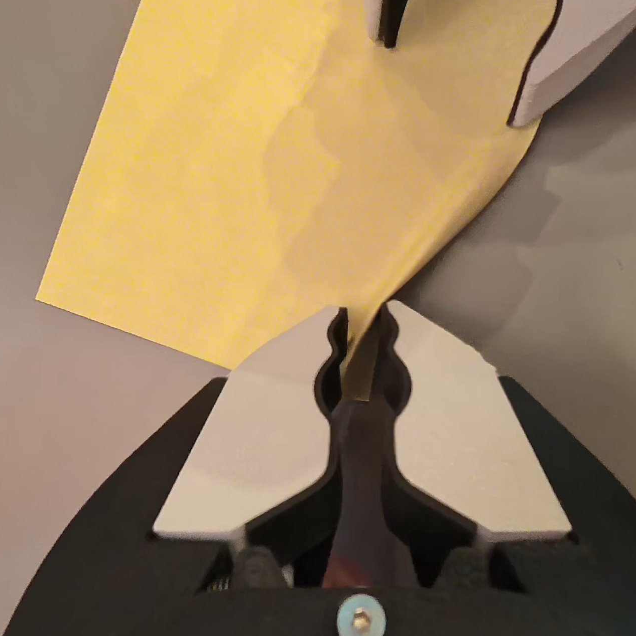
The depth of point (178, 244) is 0.158 m.
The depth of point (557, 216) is 0.137 m.
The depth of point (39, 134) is 0.170 m.
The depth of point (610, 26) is 0.101 m.
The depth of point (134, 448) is 0.155 m.
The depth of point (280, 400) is 0.088 m.
